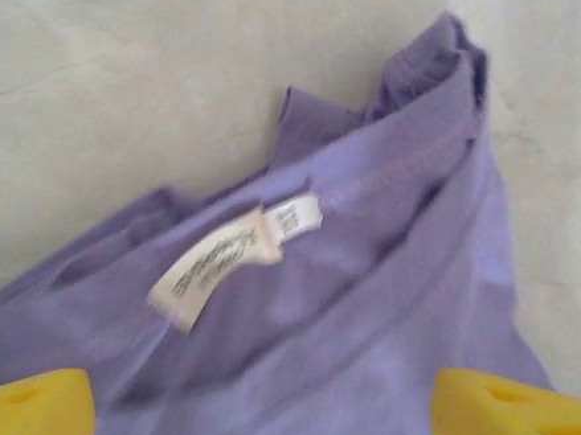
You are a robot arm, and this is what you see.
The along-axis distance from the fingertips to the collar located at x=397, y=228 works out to 3.4 inches.
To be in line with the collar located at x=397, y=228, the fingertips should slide 1.9 inches to the right.
